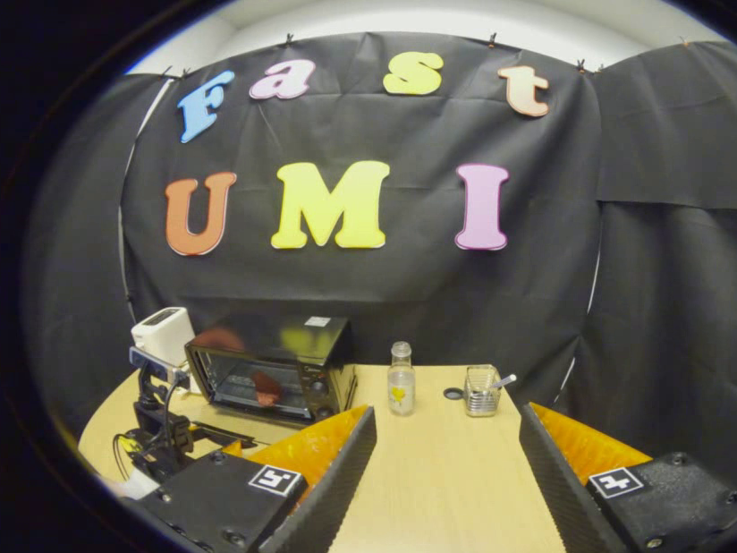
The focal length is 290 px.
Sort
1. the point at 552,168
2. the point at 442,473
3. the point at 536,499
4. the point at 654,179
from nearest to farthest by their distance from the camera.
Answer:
the point at 536,499
the point at 442,473
the point at 654,179
the point at 552,168

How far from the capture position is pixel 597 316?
0.722 metres

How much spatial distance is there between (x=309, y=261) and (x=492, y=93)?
34.28 inches

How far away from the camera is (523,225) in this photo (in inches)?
30.52

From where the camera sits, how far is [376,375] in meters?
0.758

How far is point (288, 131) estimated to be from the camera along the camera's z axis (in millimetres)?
828

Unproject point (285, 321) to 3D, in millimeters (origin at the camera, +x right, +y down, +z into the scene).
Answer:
(-208, 119, 681)

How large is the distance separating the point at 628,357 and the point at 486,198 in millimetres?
712

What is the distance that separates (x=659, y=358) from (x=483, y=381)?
1.723 feet

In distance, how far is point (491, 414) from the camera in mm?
521

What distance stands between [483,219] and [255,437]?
87.8cm

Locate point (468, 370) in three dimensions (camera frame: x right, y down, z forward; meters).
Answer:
(0.222, 0.247, 0.596)

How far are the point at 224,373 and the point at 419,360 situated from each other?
602 mm

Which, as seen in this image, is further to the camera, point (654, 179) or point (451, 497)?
point (654, 179)

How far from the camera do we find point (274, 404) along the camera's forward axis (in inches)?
21.97

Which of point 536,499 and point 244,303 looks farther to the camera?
point 244,303

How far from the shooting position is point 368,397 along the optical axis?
65.1 centimetres

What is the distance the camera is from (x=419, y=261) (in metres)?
0.836

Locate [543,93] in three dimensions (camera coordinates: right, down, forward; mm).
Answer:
(542, -778, 684)

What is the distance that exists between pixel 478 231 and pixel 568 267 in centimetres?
34.2

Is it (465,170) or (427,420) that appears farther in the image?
(465,170)

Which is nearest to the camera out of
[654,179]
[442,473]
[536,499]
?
[536,499]

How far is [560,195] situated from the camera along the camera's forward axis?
0.742 meters
